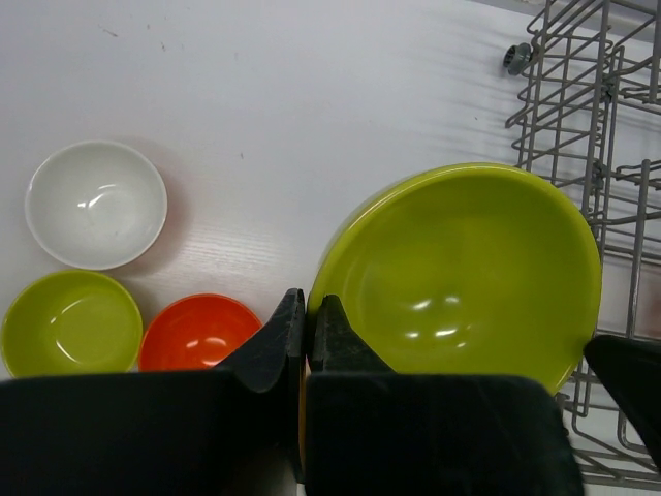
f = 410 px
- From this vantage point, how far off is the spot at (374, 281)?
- approx. 0.171m
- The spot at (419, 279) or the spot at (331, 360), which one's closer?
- the spot at (331, 360)
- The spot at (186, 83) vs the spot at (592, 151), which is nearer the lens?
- the spot at (592, 151)
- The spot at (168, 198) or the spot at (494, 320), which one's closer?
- the spot at (494, 320)
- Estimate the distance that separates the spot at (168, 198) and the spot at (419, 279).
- approx. 0.323m
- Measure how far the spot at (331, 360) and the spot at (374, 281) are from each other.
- approx. 0.091m
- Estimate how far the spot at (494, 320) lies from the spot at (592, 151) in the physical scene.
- approx. 0.226m
